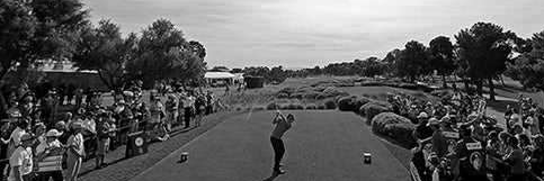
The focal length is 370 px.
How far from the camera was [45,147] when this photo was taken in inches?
357

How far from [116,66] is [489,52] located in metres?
54.7

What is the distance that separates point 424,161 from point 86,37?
2994 cm

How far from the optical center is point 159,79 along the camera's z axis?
1385 inches

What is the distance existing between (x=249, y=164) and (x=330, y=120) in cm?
1227

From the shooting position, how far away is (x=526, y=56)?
45.7 metres

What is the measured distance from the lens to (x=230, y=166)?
12.9 m

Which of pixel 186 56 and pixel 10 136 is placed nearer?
pixel 10 136

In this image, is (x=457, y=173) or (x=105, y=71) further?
(x=105, y=71)

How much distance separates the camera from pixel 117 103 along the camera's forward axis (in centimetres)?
1686

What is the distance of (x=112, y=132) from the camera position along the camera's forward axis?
13.9 metres

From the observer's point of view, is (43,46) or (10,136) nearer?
(10,136)

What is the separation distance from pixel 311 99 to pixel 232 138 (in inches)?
1001

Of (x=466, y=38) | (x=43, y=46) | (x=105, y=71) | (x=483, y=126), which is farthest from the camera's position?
(x=466, y=38)

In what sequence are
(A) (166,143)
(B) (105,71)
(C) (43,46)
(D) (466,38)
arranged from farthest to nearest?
(D) (466,38)
(B) (105,71)
(C) (43,46)
(A) (166,143)

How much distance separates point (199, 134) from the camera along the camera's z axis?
19.1 metres

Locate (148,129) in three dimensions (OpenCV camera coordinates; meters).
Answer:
(-5.82, 1.85, 17.48)

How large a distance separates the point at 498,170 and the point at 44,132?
10.6 m

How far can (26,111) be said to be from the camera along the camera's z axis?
50.5ft

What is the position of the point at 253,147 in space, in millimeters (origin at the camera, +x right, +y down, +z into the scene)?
(-776, 2456, 16049)

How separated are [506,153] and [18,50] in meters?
22.4

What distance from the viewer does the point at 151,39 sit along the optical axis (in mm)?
37939

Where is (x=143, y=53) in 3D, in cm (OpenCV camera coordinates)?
(-1248, -361, 3603)
